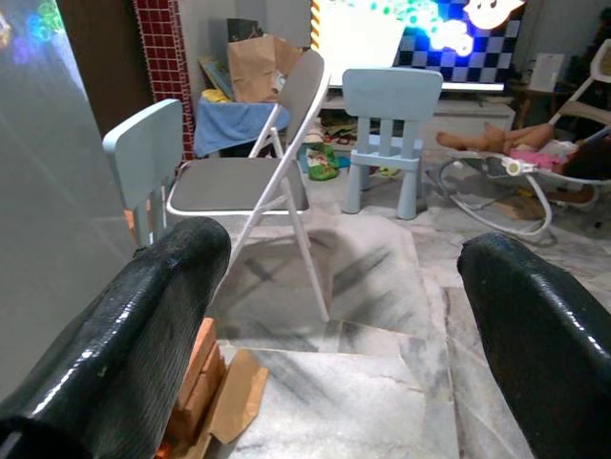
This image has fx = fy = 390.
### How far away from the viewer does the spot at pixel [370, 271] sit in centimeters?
Around 137.1 cm

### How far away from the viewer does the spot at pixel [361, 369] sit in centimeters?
Around 101.5 cm

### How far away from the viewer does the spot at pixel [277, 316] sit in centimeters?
Around 117.4 cm

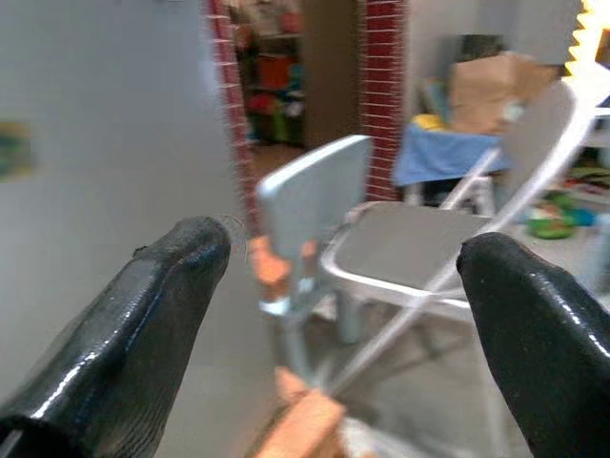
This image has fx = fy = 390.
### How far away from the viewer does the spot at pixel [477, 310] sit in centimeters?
Around 9.6 cm

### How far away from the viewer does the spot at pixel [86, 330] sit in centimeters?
Around 6.0 cm

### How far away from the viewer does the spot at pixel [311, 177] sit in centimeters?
Around 74.5 cm

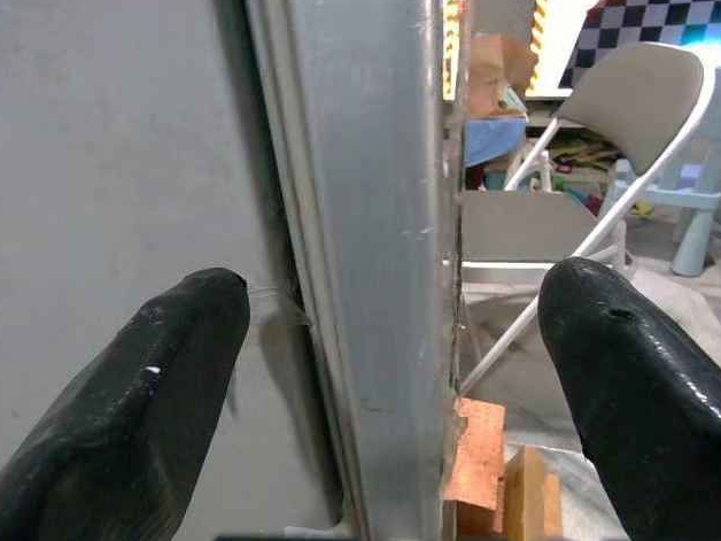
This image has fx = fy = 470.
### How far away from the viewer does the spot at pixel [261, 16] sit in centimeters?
Around 8.9 cm

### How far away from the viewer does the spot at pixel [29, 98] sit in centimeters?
Around 10.3 cm

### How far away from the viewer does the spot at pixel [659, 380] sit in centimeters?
Around 6.4 cm

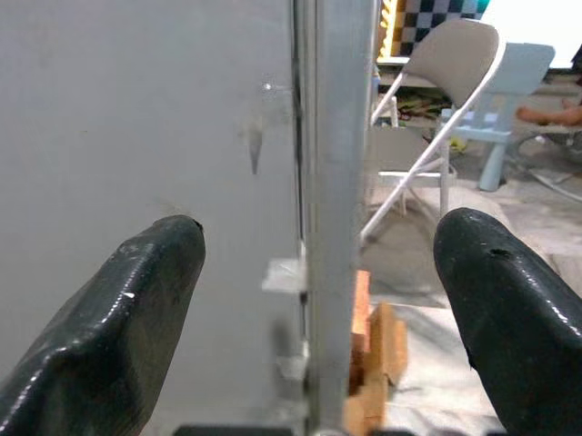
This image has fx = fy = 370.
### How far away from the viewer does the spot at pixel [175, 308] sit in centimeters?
Around 8.0 cm

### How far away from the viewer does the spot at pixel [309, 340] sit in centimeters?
Around 32.2 cm

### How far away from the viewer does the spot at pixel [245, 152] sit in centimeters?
Around 22.3 cm

